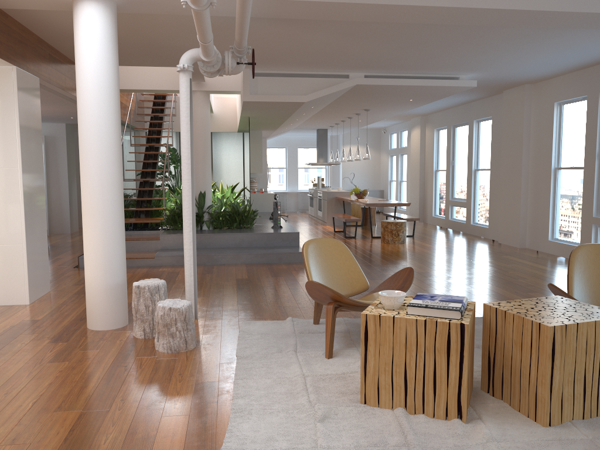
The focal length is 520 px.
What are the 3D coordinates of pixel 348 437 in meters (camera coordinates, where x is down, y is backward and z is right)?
(1.02, -2.49, 0.23)

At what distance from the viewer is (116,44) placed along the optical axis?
13.6 feet

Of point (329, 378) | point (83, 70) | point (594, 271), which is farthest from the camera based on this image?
point (83, 70)

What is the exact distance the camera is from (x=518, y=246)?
28.8 feet

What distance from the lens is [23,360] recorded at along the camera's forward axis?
11.7 feet

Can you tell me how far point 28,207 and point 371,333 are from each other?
3.91 meters

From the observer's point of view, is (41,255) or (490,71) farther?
(490,71)

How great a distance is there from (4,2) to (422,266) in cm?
550

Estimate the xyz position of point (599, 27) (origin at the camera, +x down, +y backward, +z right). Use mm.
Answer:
(-1865, -4901, 2827)

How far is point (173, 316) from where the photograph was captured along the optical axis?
3.66 meters

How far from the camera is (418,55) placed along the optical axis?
643cm

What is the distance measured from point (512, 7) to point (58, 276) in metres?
5.80

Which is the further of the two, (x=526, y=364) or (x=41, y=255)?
(x=41, y=255)

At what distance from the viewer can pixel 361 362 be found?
2.79 metres

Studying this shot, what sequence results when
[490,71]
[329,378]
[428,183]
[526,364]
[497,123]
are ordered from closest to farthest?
[526,364]
[329,378]
[490,71]
[497,123]
[428,183]

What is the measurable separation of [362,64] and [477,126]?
461cm

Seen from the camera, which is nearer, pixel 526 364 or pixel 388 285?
pixel 526 364

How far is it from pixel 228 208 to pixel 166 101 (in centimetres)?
375

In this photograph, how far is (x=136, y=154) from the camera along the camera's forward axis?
1176 cm

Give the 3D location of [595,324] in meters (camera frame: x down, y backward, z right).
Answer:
(0.50, -2.62, 1.49)

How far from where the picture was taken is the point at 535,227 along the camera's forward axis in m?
8.52

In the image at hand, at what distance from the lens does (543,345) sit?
2563mm

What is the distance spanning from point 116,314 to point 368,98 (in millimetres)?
6002
